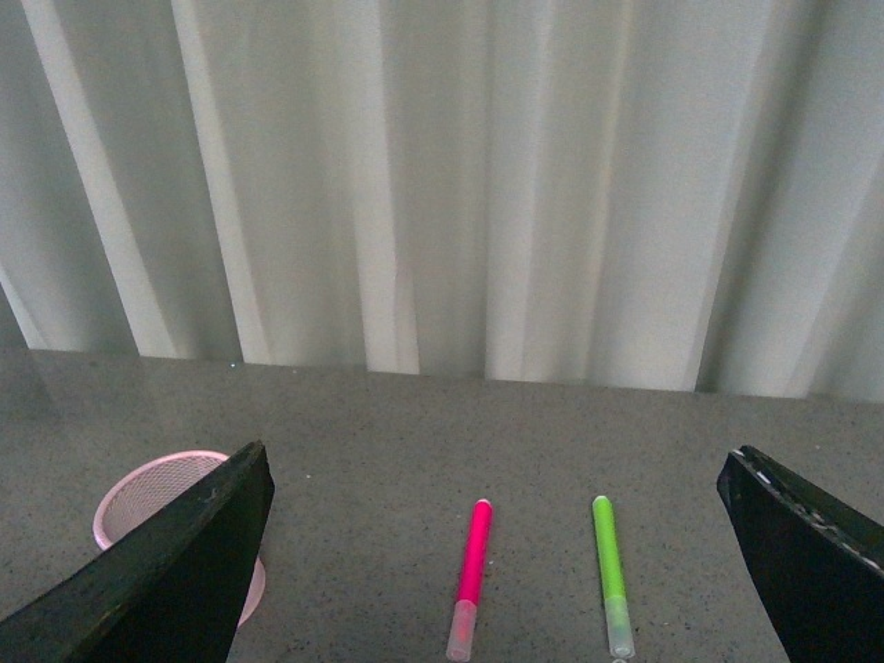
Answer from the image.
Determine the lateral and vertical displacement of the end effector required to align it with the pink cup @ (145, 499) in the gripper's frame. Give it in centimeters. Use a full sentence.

Aiming the tool tip at the pink cup @ (145, 499) without moving forward requires 21.9 cm left and 22.2 cm down.

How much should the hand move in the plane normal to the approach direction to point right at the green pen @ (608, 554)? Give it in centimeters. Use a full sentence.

The horizontal and vertical correction to target the green pen @ (608, 554) is 11.7 cm right and 28.0 cm down.

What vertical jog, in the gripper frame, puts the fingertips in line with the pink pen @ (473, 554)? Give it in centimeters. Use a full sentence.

In the eye-in-hand camera, the up/down gap between the gripper's aim and the pink pen @ (473, 554) is 28.3 cm down.

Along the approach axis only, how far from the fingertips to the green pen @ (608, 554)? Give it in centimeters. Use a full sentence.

Depth-wise, along the approach, the green pen @ (608, 554) lies in front of the fingers by 20.1 cm.

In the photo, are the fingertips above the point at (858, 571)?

Yes.

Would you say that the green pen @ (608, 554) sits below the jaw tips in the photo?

Yes.

